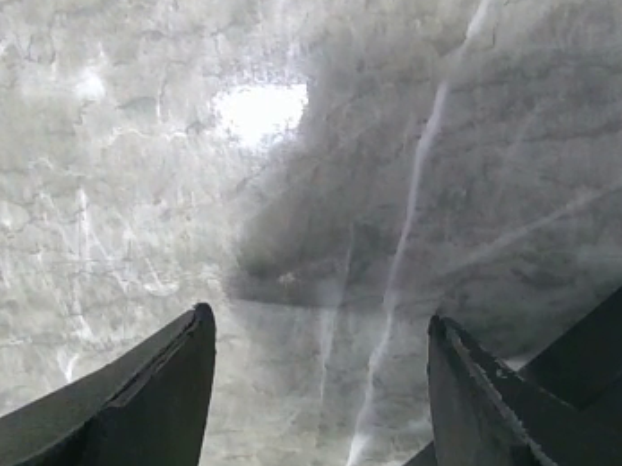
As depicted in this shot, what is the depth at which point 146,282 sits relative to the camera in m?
0.167

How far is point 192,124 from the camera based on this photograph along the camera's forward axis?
0.142 m

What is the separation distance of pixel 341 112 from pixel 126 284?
7.2 cm

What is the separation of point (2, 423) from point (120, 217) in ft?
0.246

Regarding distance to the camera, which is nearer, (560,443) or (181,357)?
(560,443)

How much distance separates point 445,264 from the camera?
0.141m

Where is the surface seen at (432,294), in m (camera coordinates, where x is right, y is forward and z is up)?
(0.026, 0.146, -0.013)

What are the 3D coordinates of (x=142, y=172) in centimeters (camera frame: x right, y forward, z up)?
(-3.6, 15.2, 1.3)

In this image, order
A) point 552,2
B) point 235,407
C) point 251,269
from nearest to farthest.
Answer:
point 552,2, point 251,269, point 235,407

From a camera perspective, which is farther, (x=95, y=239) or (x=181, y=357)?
(x=95, y=239)

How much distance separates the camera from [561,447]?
7.9 centimetres

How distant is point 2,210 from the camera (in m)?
0.169

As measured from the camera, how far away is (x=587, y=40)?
11.3cm

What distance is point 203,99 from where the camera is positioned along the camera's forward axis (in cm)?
13.9

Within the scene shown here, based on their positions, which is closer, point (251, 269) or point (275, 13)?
point (275, 13)

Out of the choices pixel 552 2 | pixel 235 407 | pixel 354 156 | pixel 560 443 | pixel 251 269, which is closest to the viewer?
pixel 560 443

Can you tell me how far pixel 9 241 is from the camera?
0.173 m

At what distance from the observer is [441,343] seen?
0.443 ft

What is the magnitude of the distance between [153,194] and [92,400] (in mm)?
66

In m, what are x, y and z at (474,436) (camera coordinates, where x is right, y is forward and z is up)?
(0.024, 0.100, -0.030)

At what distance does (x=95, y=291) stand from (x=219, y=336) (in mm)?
32

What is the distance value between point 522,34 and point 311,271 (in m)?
0.066

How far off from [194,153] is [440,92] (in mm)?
52
